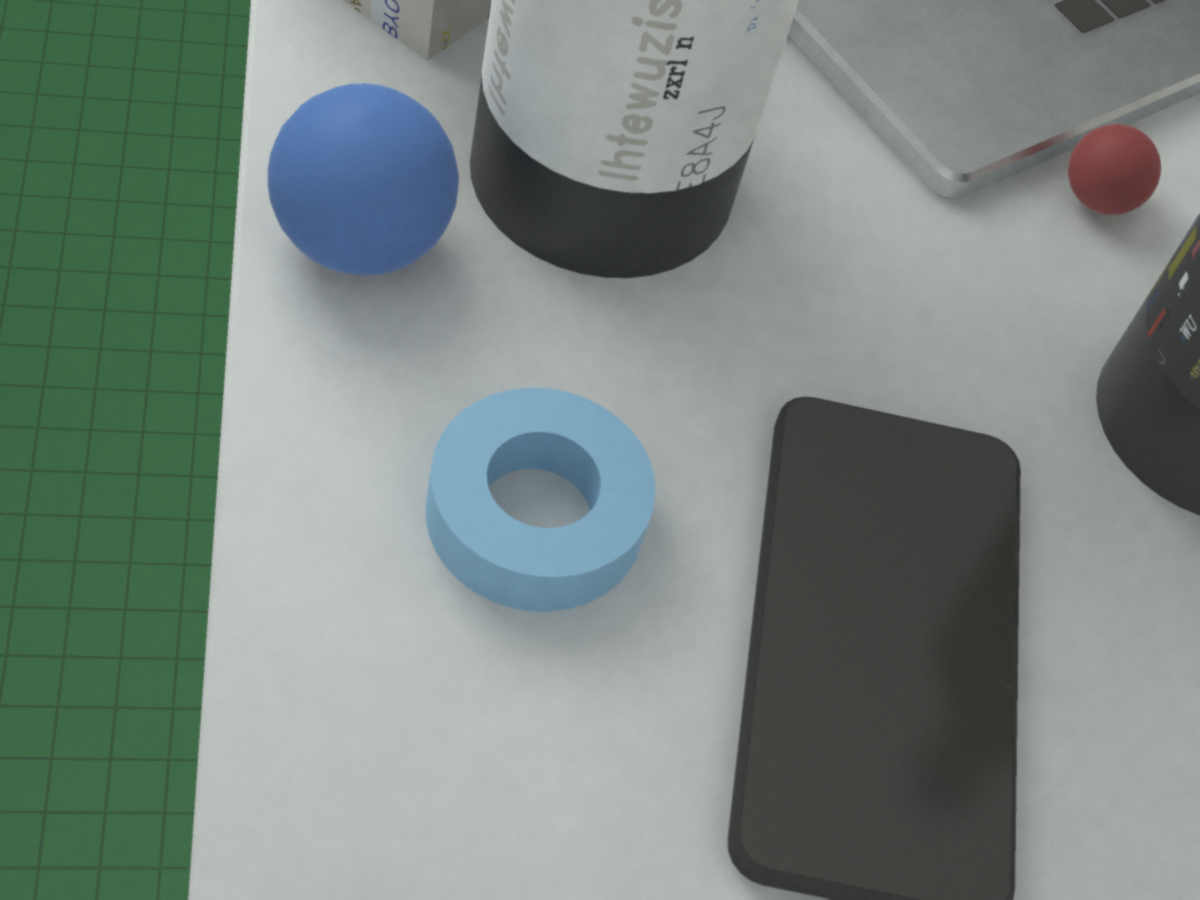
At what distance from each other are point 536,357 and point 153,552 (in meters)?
0.948

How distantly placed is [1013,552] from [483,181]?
20.0 centimetres

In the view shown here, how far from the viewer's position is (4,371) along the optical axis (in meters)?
1.507

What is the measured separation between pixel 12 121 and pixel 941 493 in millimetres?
1331

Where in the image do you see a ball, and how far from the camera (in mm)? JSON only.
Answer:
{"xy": [363, 179], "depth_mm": 515}

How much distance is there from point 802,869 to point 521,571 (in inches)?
4.19

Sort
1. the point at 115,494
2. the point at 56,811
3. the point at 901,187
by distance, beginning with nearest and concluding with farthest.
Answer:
1. the point at 901,187
2. the point at 56,811
3. the point at 115,494

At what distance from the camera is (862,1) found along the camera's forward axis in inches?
25.61

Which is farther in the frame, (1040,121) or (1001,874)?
(1040,121)

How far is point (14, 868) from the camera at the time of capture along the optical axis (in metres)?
1.274

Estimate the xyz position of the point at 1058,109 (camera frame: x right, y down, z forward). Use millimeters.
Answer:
(160, -119, 634)

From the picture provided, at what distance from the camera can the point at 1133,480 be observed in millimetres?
561

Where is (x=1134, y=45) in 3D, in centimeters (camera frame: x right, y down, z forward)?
(19.4, -14.7, 66.0)

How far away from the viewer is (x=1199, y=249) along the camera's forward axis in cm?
51.3

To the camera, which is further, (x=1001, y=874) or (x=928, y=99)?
(x=928, y=99)

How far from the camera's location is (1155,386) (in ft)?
1.771

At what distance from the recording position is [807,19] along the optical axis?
2.101ft

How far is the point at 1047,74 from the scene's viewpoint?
0.644 m
